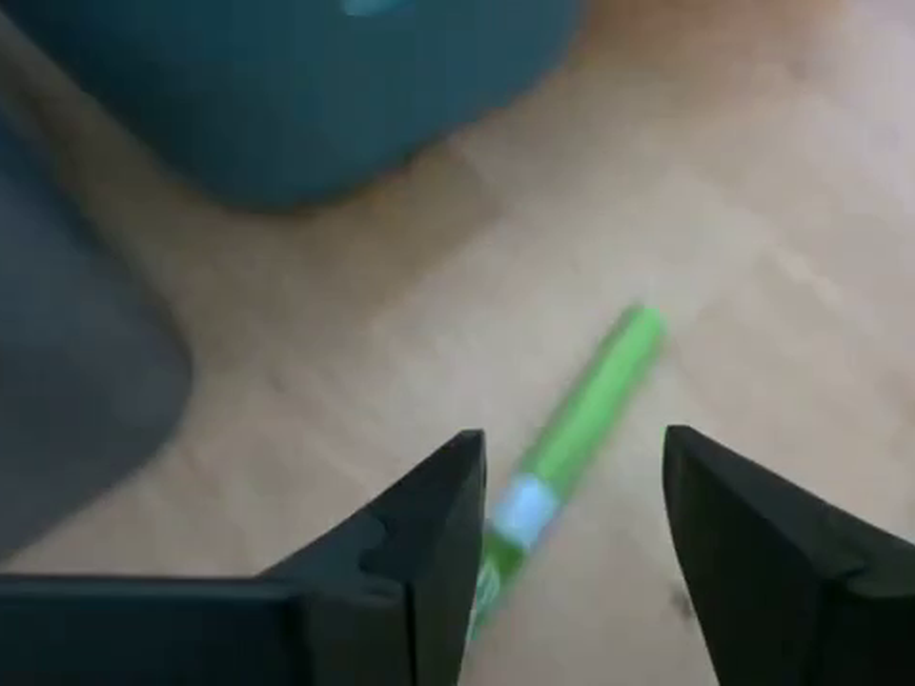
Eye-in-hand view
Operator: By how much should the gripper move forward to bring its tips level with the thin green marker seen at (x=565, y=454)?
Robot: 2.3 centimetres
